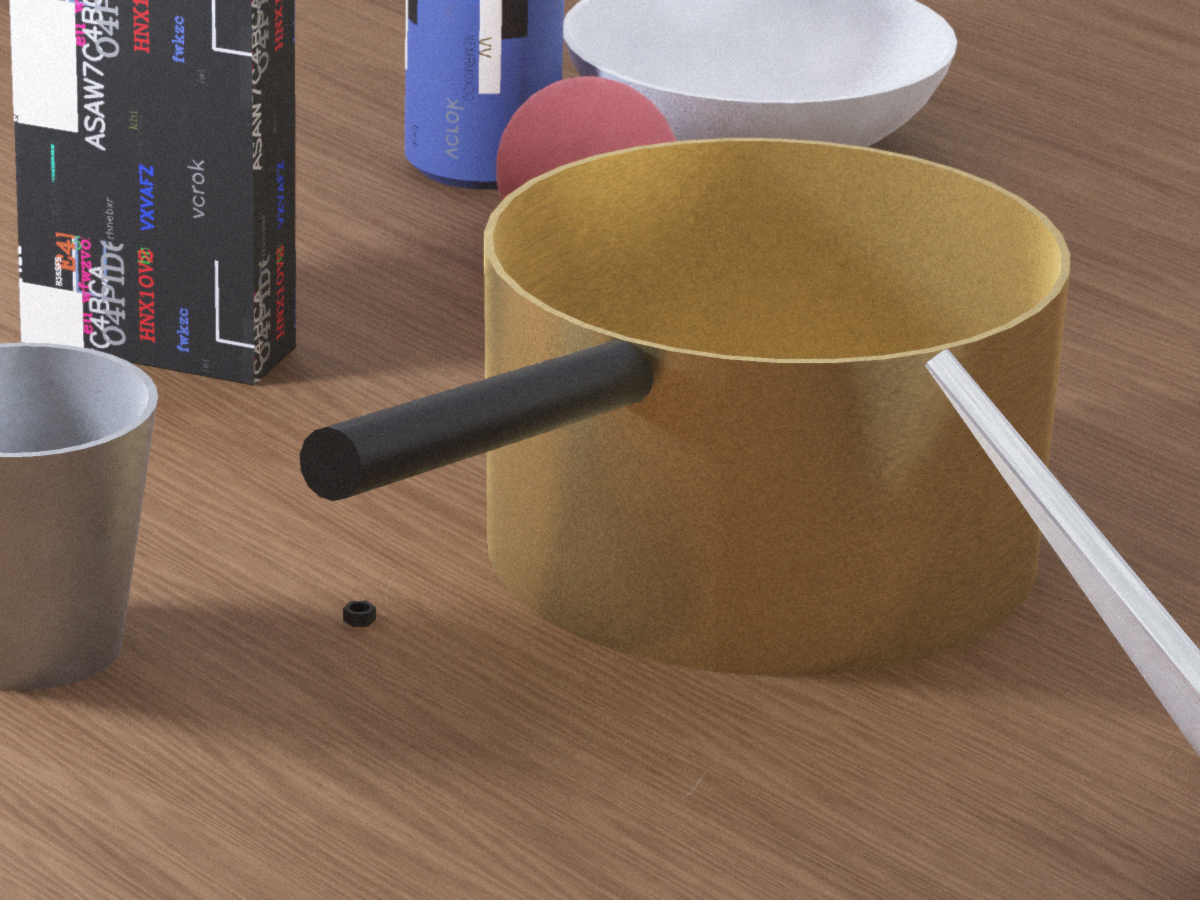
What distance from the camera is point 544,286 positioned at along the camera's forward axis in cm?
152.8

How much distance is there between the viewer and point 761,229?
1.563 metres

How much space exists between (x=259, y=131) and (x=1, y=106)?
1.085ft

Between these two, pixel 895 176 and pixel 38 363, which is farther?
pixel 895 176

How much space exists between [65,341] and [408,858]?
40.1 centimetres

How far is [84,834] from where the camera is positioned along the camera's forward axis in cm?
131.8

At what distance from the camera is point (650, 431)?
1394 mm

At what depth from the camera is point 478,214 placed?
5.853 feet

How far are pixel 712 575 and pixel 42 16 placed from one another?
14.36 inches

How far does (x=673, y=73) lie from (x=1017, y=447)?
761 millimetres

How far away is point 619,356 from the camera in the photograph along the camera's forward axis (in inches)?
54.02

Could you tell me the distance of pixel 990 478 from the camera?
142.5 centimetres

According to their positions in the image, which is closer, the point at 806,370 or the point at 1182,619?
the point at 806,370

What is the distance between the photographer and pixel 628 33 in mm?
1903

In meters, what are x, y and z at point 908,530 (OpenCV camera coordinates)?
(0.101, 0.026, 1.410)

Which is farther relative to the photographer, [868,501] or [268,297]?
[268,297]

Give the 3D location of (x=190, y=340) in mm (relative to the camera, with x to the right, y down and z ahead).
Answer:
(-155, -41, 1624)
